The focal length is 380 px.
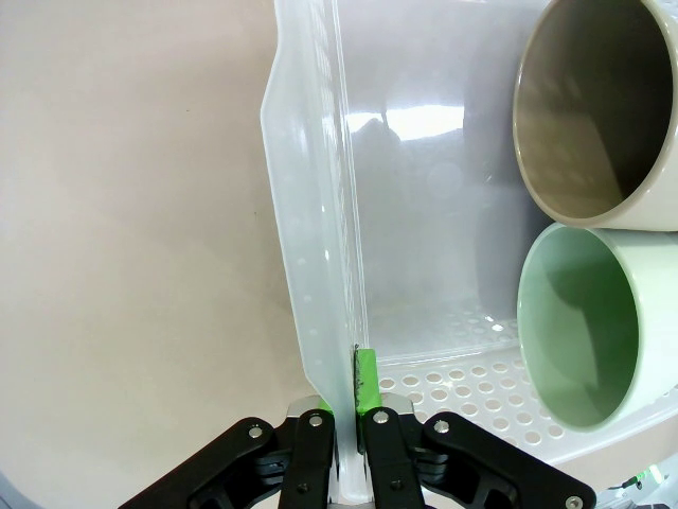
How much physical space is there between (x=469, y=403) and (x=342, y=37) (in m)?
0.18

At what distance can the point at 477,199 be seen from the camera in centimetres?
17.0

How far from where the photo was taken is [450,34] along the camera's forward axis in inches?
5.58

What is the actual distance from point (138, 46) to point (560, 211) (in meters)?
0.18

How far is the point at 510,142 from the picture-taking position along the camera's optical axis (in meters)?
0.16

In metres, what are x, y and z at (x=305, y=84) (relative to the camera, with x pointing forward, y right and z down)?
(0.079, -0.007, -0.039)

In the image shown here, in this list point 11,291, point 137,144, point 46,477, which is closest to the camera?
point 137,144

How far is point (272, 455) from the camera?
0.09m

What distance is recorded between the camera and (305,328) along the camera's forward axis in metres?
0.09

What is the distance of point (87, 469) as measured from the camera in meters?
0.24

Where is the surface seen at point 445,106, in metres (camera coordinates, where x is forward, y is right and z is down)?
(0.154, 0.047, -0.067)

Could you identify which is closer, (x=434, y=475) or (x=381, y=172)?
(x=434, y=475)

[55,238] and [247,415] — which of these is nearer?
[55,238]

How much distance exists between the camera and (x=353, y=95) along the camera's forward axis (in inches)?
6.00

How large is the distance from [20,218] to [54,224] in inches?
1.11

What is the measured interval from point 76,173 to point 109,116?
0.03m

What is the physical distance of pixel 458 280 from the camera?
185mm

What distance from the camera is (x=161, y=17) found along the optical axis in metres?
0.13

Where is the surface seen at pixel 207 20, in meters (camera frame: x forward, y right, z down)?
(0.130, -0.054, -0.098)

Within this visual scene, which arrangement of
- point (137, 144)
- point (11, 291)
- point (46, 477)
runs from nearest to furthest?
1. point (137, 144)
2. point (11, 291)
3. point (46, 477)

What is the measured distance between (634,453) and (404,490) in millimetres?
338

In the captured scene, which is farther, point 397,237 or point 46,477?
point 46,477

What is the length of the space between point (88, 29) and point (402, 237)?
0.18 metres
